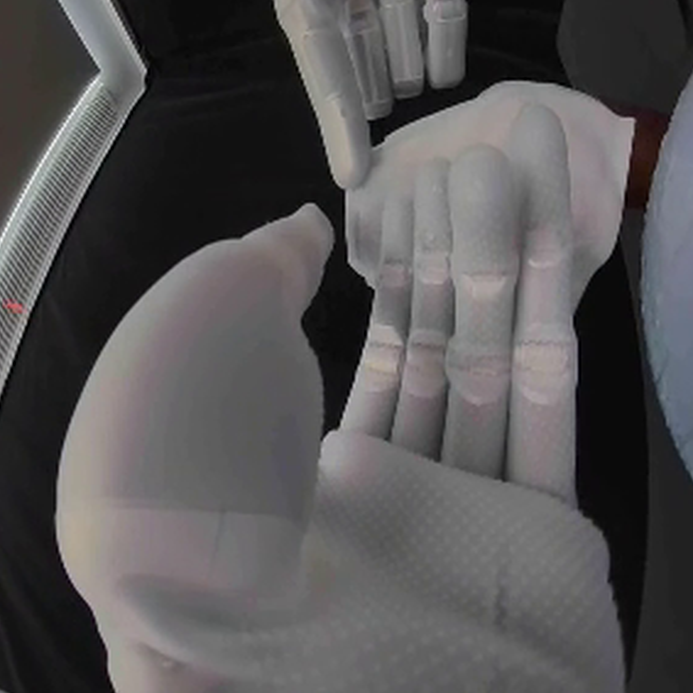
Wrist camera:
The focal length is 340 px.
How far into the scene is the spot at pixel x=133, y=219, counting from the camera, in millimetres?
Roughly 877 millimetres from the viewpoint.
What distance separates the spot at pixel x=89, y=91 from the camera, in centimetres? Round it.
I'd estimate 87 centimetres.
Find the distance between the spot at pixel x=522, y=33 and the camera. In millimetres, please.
About 660 millimetres from the camera.
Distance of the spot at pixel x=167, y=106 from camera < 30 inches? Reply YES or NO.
NO
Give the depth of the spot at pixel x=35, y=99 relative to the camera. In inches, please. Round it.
Somewhere near 27 inches.
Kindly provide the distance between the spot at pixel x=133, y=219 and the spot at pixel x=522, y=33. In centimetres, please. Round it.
Straight line: 124 centimetres.
